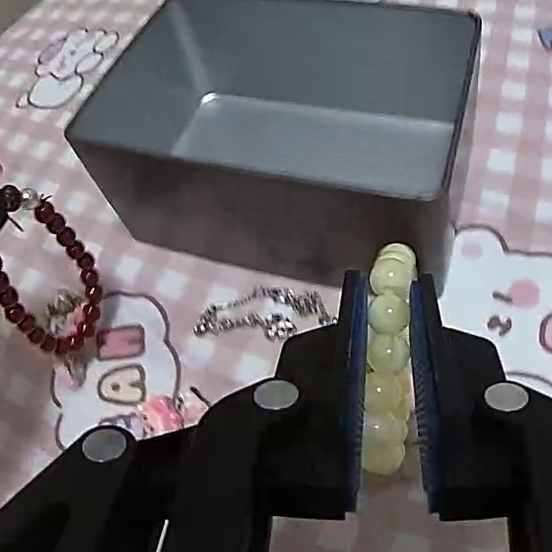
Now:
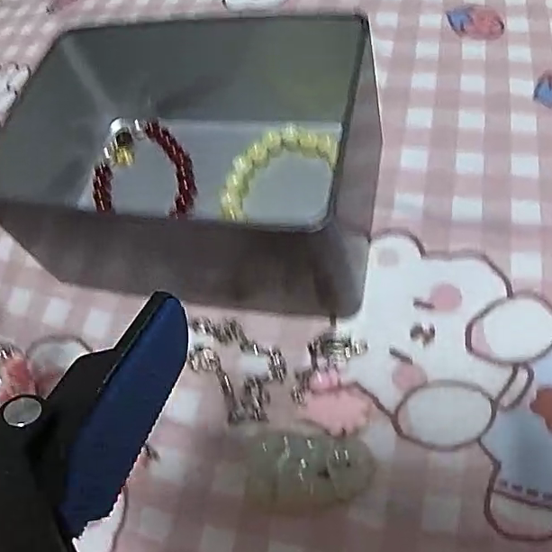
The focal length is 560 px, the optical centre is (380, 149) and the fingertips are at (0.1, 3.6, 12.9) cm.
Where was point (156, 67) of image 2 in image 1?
[258, 43]
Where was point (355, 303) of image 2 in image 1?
[439, 288]
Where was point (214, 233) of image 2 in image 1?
[311, 204]
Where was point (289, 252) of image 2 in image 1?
[380, 233]
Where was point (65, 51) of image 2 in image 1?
[171, 14]
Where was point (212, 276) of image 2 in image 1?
[296, 250]
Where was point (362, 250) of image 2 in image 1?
[450, 239]
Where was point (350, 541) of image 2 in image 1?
[407, 521]
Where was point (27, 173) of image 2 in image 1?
[124, 122]
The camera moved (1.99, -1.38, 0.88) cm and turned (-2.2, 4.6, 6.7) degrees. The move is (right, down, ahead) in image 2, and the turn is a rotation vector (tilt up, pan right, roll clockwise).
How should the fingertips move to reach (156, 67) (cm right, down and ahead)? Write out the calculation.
Match in image 1: (258, 43)
Lens distortion: too large to triangulate
Depth by eye ≈ 23.6 cm
Right of the camera ≈ -10.1 cm
Down from the camera ≈ -3.7 cm
Offset = (right, down, depth) − fingertips = (-10.1, -3.7, 23.6) − (0.1, 3.6, 12.9) = (-10.2, -7.3, 10.7) cm
If I closed now, would that point be between the fingertips? no
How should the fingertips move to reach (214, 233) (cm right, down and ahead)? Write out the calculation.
Match in image 1: (311, 204)
Lens distortion: too large to triangulate
Depth by eye ≈ 15.6 cm
Right of the camera ≈ -4.8 cm
Down from the camera ≈ 2.4 cm
Offset = (right, down, depth) − fingertips = (-4.8, 2.4, 15.6) − (0.1, 3.6, 12.9) = (-4.9, -1.2, 2.7) cm
If I closed now, would that point be between the fingertips? no
